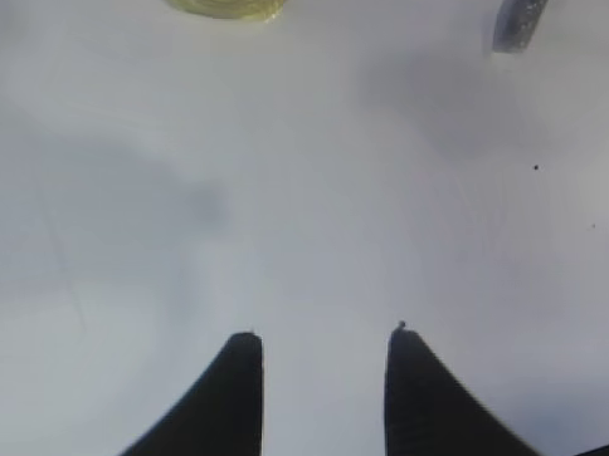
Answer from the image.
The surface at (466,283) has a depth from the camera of 29.7 cm.
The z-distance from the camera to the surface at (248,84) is 28.7 cm.
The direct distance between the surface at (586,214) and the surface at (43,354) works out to 26.2 cm.
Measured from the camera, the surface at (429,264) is 29.6 cm away.
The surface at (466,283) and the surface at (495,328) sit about 2.6 cm from each other.
